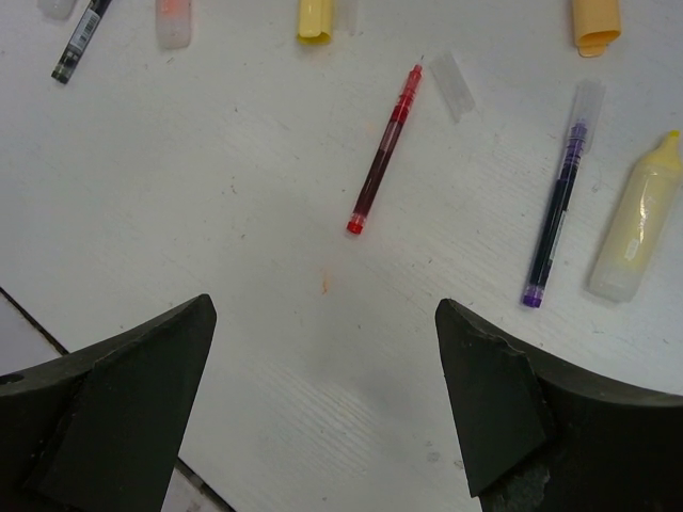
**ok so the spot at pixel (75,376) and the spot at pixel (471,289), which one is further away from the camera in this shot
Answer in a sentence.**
That would be the spot at pixel (471,289).

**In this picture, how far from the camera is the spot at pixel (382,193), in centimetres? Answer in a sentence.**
I'd estimate 26.4 cm.

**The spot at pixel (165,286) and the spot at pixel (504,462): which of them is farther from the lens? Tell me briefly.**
Looks like the spot at pixel (165,286).

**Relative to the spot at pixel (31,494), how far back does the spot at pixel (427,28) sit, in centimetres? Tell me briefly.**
by 20.7 cm

